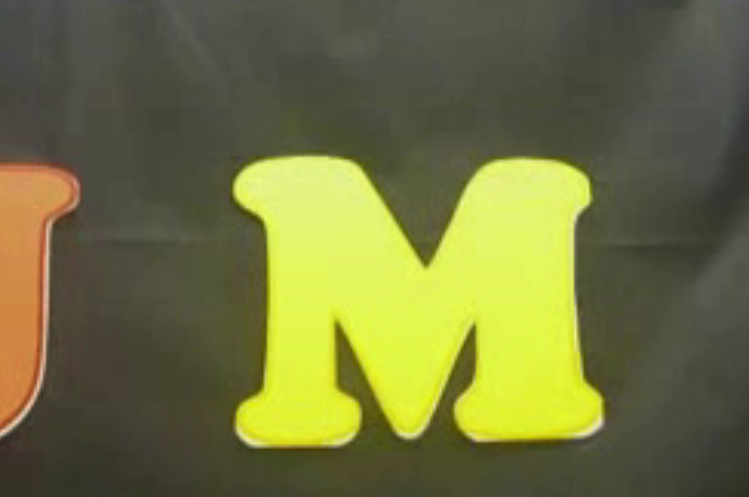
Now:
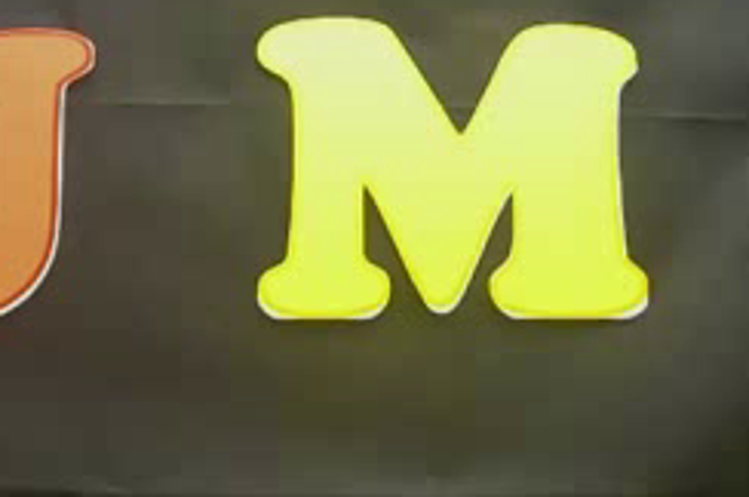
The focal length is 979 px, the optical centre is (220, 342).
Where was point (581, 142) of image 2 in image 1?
[539, 272]
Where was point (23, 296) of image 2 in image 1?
[10, 425]
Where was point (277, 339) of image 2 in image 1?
[254, 464]
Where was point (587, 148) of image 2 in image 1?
[545, 278]
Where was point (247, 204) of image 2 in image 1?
[224, 336]
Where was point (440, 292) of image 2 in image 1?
[408, 419]
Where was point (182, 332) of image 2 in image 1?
[163, 459]
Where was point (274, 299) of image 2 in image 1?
[251, 427]
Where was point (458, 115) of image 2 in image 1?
[423, 249]
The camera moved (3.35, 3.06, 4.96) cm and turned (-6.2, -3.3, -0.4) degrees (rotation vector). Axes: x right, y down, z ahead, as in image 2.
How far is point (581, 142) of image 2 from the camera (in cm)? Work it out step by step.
Match in image 1: (539, 272)
Lens distortion: too large to triangulate
Depth ≈ 81.2 cm
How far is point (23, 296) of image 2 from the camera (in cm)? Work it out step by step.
Match in image 1: (10, 425)
Lens distortion: too large to triangulate
Depth ≈ 84.7 cm
